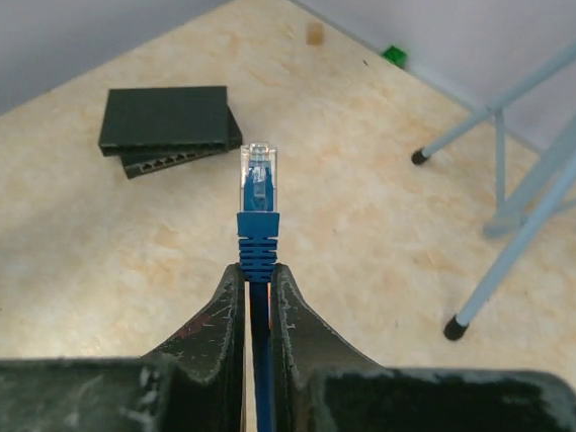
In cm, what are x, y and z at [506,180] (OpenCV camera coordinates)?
(29.2, -4.8, 59.2)

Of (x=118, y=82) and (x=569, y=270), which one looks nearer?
(x=569, y=270)

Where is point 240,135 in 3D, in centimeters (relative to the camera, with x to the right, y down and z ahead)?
(-6.3, -10.7, 57.7)

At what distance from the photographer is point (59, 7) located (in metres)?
0.631

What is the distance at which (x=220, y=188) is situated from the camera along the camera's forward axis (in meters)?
0.559

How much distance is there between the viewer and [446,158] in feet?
1.997

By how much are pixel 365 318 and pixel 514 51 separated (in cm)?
42.1

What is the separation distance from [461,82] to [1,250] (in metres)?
0.677

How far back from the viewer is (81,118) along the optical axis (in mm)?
611

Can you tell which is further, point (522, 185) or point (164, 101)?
point (164, 101)

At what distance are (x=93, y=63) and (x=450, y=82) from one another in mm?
591

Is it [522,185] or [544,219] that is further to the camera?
[522,185]

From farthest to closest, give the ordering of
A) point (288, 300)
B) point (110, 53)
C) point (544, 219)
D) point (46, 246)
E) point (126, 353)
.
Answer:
1. point (110, 53)
2. point (46, 246)
3. point (126, 353)
4. point (544, 219)
5. point (288, 300)

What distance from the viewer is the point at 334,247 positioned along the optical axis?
52.2 cm

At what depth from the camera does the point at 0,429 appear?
30 millimetres

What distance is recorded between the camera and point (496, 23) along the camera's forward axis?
0.594m

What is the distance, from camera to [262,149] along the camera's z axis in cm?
13.8

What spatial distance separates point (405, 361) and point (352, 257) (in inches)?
5.01

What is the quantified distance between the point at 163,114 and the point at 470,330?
17.46 inches

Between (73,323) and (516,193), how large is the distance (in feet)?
1.584

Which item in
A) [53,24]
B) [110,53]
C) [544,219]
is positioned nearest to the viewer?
[544,219]

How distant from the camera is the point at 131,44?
0.758 m

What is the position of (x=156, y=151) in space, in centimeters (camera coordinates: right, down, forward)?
(-16.6, -8.2, 54.5)
